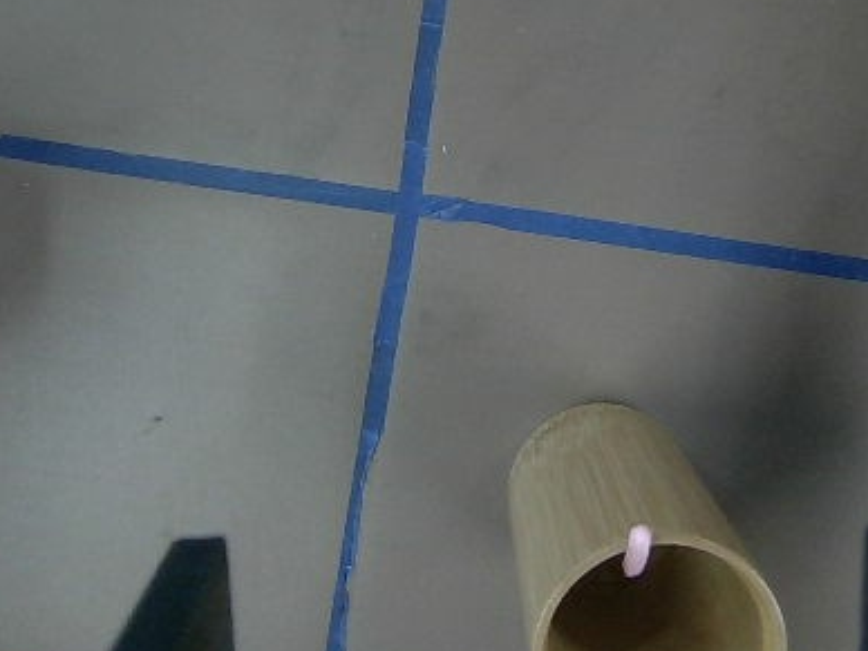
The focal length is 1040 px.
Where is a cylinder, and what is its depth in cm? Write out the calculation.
Pixel: (685, 638)
Opposite edges: (520, 580), (744, 549)
Size in pixels = sqrt((744 - 520)^2 + (580 - 549)^2) = 226 px
Actual size ≈ 7.8 cm
Depth = focal length * actual size / size in pixels = 1040 * 7.8 / 226 = 35.9 cm
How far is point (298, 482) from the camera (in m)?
0.460
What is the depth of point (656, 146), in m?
0.446
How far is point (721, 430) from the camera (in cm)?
46.0
